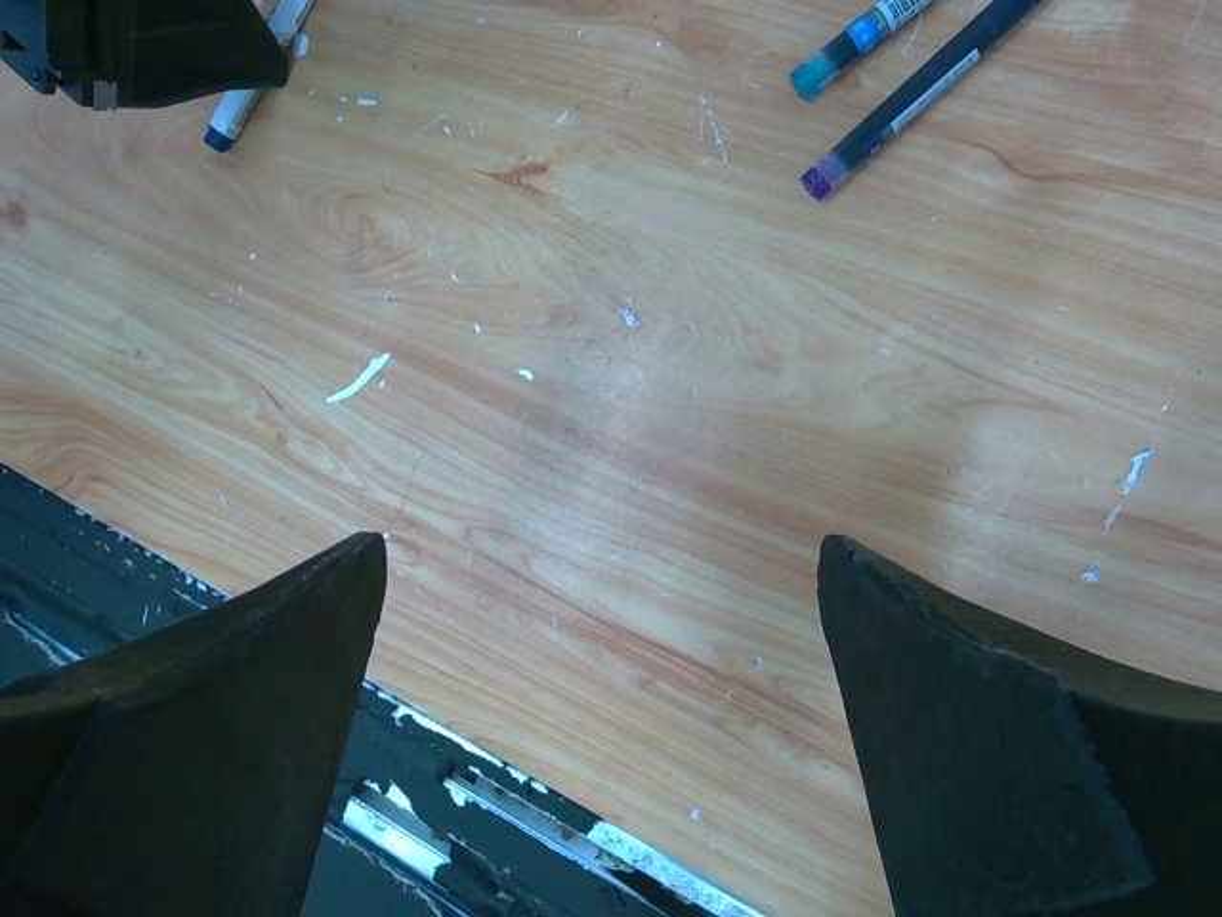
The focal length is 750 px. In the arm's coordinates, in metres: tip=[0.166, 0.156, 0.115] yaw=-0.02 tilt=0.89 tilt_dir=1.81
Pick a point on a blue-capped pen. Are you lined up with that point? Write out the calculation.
Blue-capped pen: pixel (850, 46)
Where the gripper would land if lowered vertically: (682, 506)
Offset right in the image ~ 0.054 m
Offset up in the image ~ 0.141 m
Image right, in the arm's axes = (cos(yaw), sin(yaw)) = (cos(-0.02), sin(-0.02)) = (1.000, -0.020)
Image up, in the arm's axes = (-sin(yaw), cos(yaw)) = (0.020, 1.000)
Move = offset right * image right + offset up * image up = 0.054 * (1.000, -0.020) + 0.141 * (0.020, 1.000) = (0.057, 0.140) m
New position = tip + move = (0.166, 0.156) + (0.057, 0.140) = (0.223, 0.296) m
Distance to move = sqrt(0.057**2 + 0.140**2) = 0.151 m
Lined up (within 0.02 m)? 0.151 >= 0.02, so no
